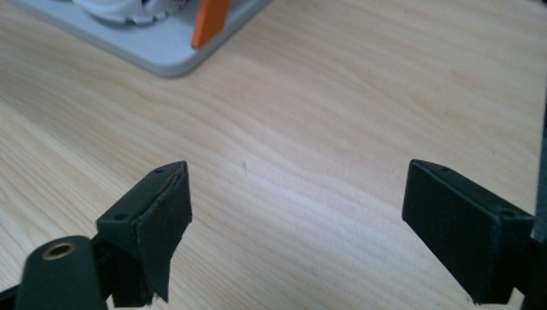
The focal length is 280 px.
Checking: how far is pixel (454, 159) from my camera right now? [inches]
8.1

dist pixel (116, 61) to the orange post @ (209, 18)? [inches]
3.5

distance camera the orange post @ (209, 18)
[inches]
8.9

From this vantage point, how far off is pixel (470, 277)? [inches]
2.9

Are the camera and pixel (118, 23) separated by more than 7.2 in?
yes

